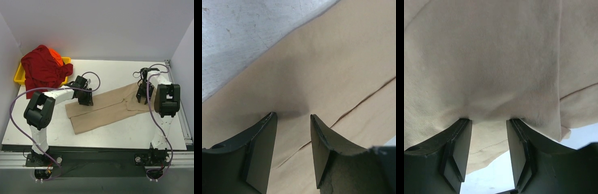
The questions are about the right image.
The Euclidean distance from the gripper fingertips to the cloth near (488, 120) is 0.5 inches.
